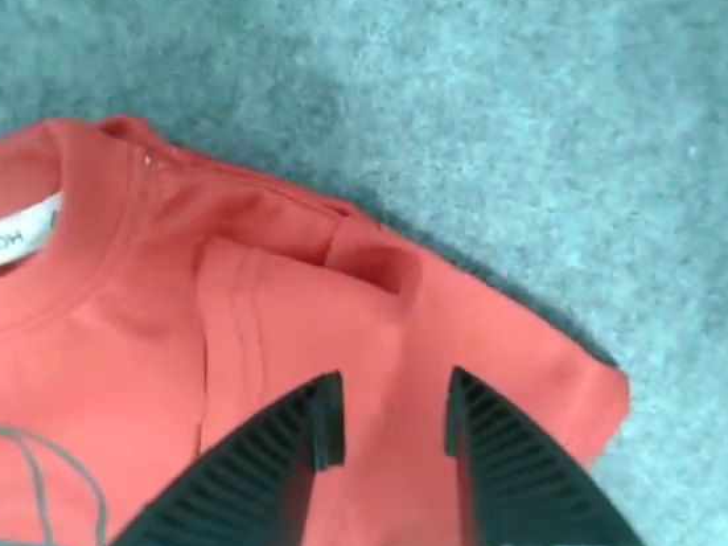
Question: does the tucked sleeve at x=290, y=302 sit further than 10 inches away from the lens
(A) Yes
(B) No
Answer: (B)

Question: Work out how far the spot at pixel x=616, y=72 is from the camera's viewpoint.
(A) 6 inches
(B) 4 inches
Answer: (A)

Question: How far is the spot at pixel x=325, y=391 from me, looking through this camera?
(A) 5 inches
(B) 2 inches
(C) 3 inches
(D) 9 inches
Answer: (A)

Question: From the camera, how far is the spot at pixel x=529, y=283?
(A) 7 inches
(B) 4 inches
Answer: (A)

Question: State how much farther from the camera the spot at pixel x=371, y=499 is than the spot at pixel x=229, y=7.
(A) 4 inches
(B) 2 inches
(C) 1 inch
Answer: (B)

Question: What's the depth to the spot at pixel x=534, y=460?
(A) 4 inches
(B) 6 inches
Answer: (A)

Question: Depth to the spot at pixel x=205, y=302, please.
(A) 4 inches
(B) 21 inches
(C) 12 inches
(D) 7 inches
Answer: (D)

